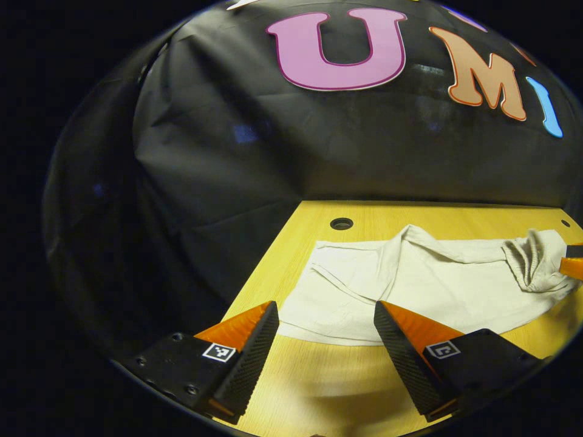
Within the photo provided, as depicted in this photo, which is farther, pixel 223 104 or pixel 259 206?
pixel 259 206

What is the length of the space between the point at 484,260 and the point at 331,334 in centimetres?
30.5

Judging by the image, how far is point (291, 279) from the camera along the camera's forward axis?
0.303 m

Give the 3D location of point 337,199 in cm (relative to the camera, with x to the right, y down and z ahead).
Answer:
(13.0, -6.2, 53.6)

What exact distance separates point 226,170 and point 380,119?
0.404m

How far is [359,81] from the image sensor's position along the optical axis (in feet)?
0.935

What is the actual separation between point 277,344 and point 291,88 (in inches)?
20.30

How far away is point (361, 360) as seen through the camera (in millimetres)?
146

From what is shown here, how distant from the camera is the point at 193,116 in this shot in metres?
0.402

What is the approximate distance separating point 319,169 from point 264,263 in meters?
0.288

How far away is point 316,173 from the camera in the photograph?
483 millimetres

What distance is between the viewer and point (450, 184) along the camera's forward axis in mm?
375

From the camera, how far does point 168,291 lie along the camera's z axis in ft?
1.491

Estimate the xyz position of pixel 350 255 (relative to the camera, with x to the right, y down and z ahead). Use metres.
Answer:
(0.104, 0.076, 0.332)

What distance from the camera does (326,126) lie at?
1.264ft

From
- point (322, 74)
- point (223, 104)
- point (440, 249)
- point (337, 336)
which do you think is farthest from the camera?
point (223, 104)

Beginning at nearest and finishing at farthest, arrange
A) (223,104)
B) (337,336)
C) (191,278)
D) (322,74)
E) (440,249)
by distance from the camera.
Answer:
(337,336) → (440,249) → (322,74) → (223,104) → (191,278)

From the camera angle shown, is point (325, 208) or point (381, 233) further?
point (325, 208)

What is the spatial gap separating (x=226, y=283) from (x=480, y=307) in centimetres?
66.7

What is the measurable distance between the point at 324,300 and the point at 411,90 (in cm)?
47.8

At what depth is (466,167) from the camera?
324mm

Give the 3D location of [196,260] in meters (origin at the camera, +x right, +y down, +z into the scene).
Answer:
(-0.298, 0.142, 0.538)

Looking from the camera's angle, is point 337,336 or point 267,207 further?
point 267,207
